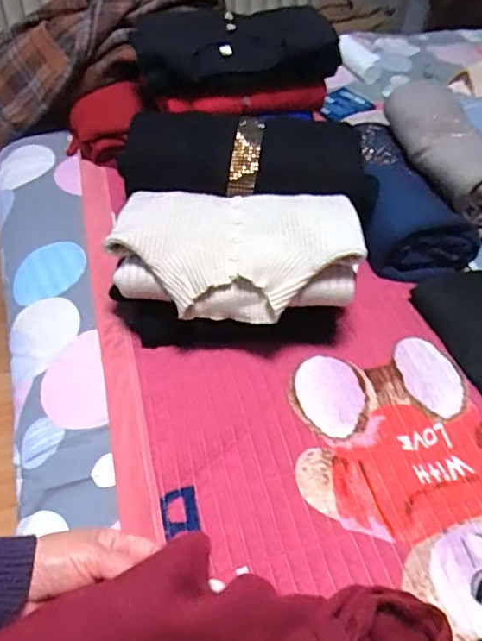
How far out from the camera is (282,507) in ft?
1.571

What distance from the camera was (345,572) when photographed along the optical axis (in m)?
0.450

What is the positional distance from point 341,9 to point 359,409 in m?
1.931

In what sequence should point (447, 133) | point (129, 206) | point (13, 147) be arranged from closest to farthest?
point (129, 206), point (447, 133), point (13, 147)

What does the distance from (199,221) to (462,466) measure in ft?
1.207

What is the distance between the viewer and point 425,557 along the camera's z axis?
45.8 cm

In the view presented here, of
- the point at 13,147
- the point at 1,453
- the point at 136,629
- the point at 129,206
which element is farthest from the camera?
the point at 1,453

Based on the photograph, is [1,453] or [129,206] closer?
[129,206]

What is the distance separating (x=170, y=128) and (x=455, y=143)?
36.9cm

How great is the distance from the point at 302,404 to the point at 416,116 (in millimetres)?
452

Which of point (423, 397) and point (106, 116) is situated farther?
point (106, 116)

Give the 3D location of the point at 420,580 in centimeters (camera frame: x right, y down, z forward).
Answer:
(15.2, 22.0, 44.8)

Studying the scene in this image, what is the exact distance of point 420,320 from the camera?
2.182ft

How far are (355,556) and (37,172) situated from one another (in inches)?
26.50

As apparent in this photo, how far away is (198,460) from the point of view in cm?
49.9

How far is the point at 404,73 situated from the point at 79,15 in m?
0.639

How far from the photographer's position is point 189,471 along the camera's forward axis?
493 millimetres

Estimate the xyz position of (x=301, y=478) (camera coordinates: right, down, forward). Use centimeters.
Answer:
(5.6, 14.8, 49.5)

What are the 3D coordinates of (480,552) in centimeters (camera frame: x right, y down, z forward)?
(21.0, 20.3, 46.2)

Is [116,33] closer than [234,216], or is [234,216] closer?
[234,216]

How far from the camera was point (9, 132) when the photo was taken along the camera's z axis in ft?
2.711

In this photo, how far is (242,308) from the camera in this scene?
21.47 inches

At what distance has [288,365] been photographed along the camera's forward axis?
1.905 ft
